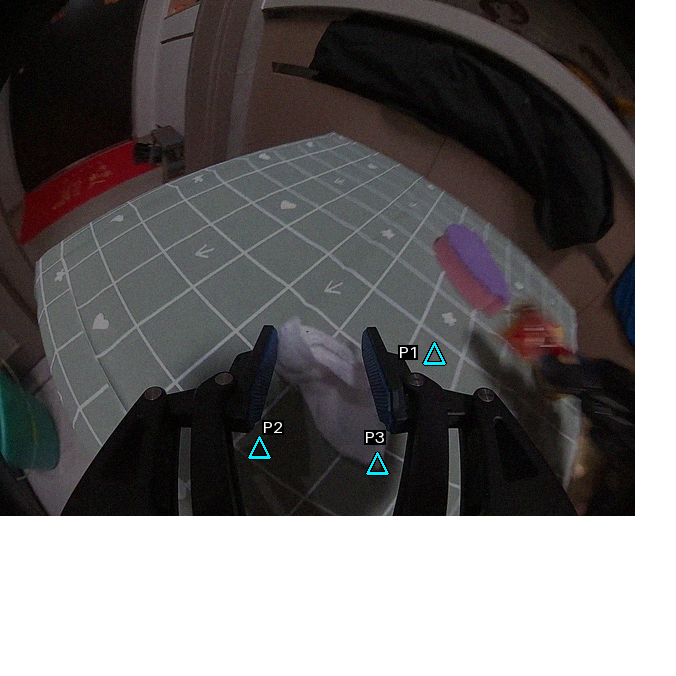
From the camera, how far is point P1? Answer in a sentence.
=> The scene depth at point P1 is 16.1 centimeters.
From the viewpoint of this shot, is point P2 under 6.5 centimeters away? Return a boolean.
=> False
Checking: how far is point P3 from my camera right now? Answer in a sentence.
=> Along the camera's viewing axis, point P3 is 10.3 centimeters out.
